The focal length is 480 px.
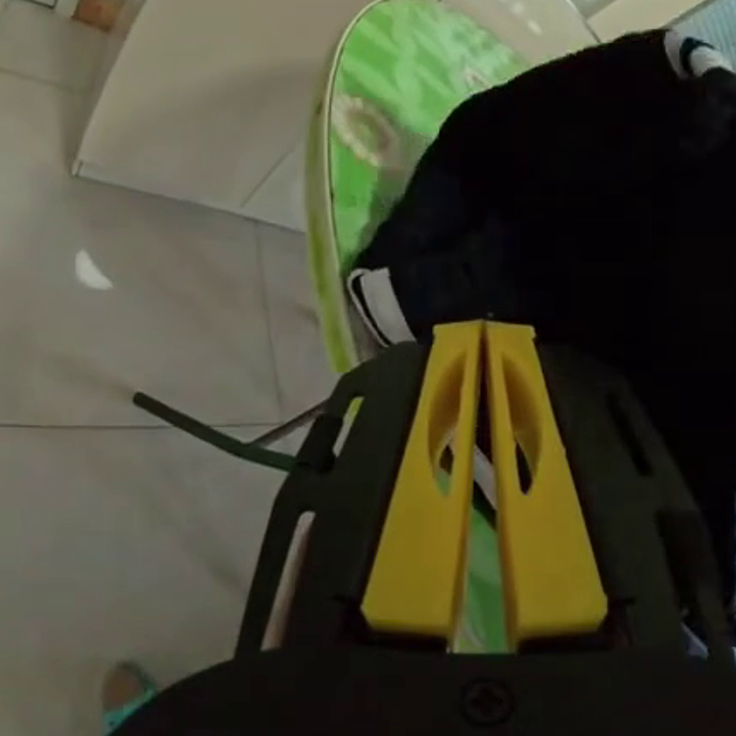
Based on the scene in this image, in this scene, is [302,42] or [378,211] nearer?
[378,211]

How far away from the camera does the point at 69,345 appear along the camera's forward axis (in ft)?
3.280

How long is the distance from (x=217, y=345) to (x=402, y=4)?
0.972m

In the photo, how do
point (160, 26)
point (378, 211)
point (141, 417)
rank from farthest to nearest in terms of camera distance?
1. point (141, 417)
2. point (160, 26)
3. point (378, 211)

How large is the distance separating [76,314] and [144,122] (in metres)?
0.475

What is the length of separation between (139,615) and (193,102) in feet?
3.687

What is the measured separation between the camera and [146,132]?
1.048 meters

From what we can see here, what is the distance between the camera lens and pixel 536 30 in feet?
3.199

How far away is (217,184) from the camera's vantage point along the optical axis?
129.8 cm

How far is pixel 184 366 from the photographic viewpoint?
1.186m

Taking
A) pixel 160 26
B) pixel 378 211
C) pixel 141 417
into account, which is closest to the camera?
pixel 378 211

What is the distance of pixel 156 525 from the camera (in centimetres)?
99.9

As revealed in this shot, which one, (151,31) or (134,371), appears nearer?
(151,31)

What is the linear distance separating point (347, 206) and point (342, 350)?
92mm

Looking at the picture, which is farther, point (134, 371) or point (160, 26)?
point (134, 371)

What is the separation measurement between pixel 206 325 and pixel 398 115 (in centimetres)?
101.0

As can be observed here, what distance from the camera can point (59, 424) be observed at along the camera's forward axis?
3.062ft

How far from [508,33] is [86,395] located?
1.311m

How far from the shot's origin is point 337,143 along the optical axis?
0.296 metres

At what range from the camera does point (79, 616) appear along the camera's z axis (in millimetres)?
817

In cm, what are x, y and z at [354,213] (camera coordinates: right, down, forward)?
(-1.0, -9.2, 28.2)

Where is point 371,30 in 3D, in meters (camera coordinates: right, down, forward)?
(-0.010, -0.327, 0.401)

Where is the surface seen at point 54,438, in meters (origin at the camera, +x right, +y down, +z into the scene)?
(-0.670, 0.154, 0.916)
